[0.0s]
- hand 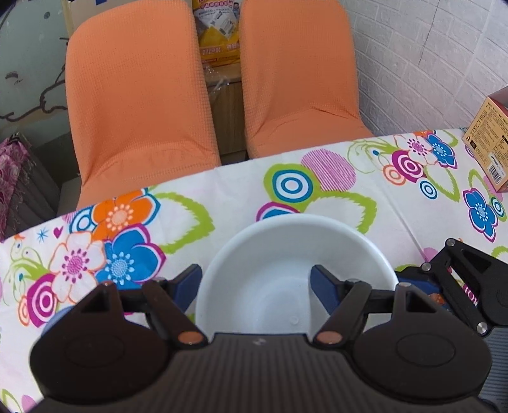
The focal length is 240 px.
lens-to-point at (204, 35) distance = 67 centimeters
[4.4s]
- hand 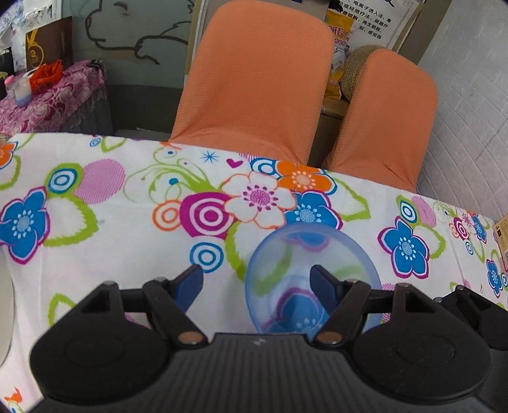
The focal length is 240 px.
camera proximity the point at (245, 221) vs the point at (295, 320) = The point at (295, 320)
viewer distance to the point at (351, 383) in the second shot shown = 4 centimeters
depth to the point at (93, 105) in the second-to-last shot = 42 centimeters
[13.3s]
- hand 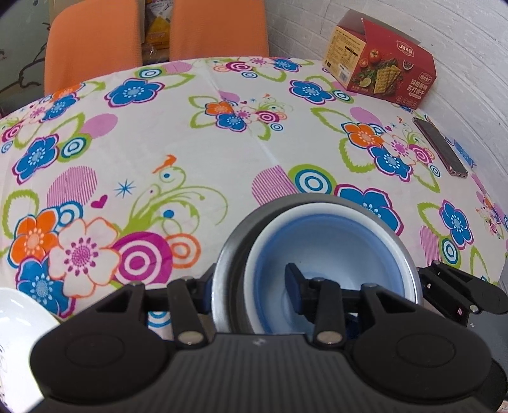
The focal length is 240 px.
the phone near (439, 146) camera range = 36 centimeters
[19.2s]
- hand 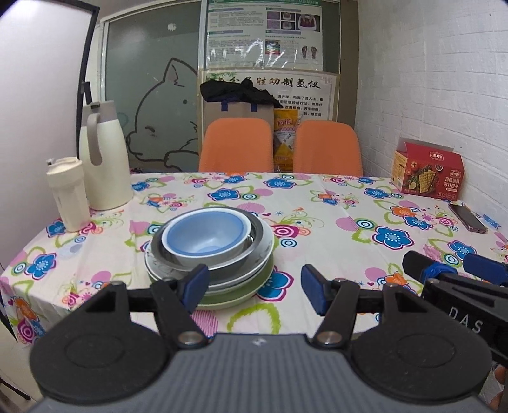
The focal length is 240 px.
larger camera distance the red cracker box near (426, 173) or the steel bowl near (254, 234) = The red cracker box
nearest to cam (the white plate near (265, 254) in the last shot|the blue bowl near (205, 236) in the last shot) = The white plate
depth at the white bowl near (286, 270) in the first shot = 16 centimeters
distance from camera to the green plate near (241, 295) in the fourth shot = 26 centimeters
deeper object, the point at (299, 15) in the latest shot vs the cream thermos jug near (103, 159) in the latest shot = The point at (299, 15) in the latest shot
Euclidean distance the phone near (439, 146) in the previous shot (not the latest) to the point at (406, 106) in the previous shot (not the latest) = 15 centimeters
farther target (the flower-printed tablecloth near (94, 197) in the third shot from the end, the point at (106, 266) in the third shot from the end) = The flower-printed tablecloth near (94, 197) in the third shot from the end
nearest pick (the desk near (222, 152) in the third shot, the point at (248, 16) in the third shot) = The desk near (222, 152) in the third shot
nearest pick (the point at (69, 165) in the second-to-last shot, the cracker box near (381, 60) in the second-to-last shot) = The point at (69, 165) in the second-to-last shot
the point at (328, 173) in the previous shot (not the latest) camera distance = 25 centimeters
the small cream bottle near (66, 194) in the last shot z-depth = 35 centimeters
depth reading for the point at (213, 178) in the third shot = 22 centimeters
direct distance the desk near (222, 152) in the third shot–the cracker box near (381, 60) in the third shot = 36 centimeters
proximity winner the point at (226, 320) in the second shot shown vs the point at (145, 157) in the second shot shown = The point at (226, 320) in the second shot shown
